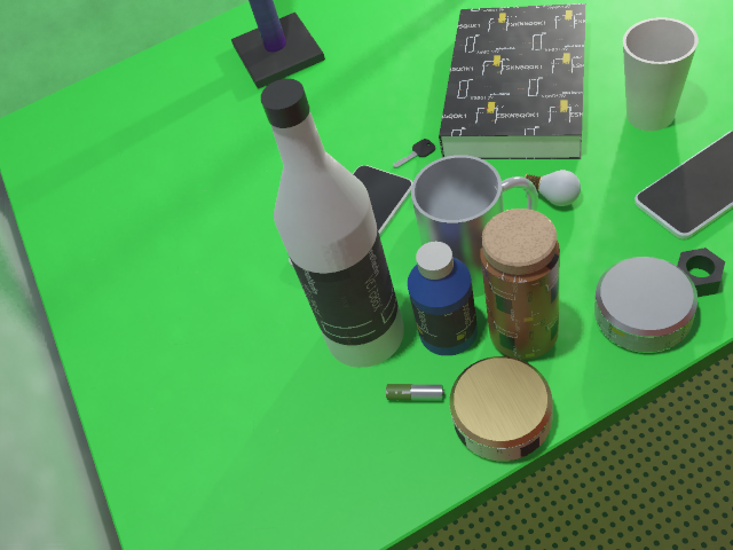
How far away does the bulb seen at 558,187 sit from the point where this was shot in inches? Number only.

31

Tell me how far it is between the book seen at 517,84 and the bulb seen at 558,187. Give it in inches. Number only.

6

How far away from the viewer does the book seen at 517,84 sit in inches? Number only.

35

